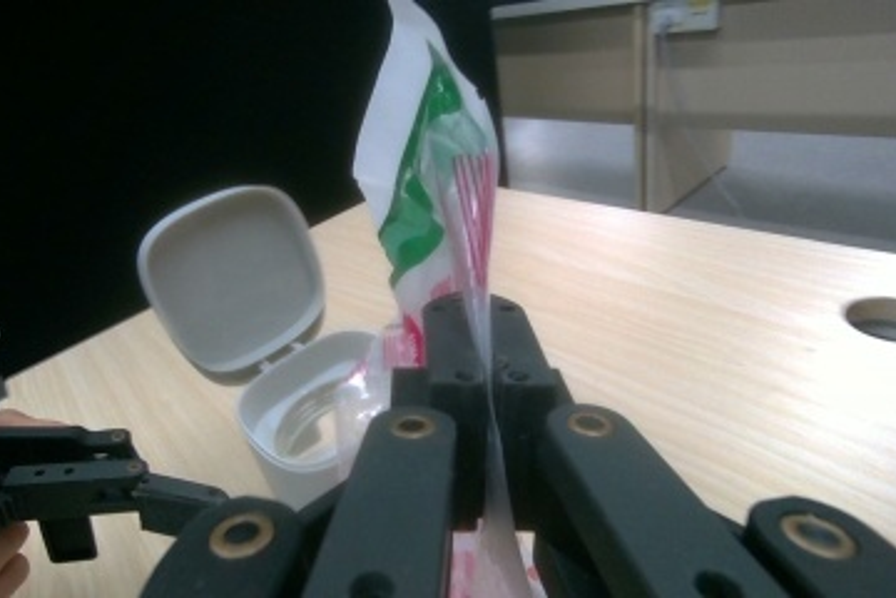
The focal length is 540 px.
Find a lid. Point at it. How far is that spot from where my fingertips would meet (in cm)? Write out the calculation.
Where the fingertips would meet: pixel (460, 330), depth ≈ 11.2 cm
Lid: pixel (230, 262), depth ≈ 23.5 cm
Ahead = object depth - fingertip depth = 23.5 - 11.2 = 12.3 cm
Right of the fingertips ≈ -9.0 cm
Down from the fingertips ≈ -2.2 cm
Total distance = √(ahead² + right² + down²) = √(12.3² + (-9.0)² + (-2.2)²) = 15.4 cm
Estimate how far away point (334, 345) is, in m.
0.254
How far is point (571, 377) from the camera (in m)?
0.350
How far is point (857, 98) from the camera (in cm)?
122.4
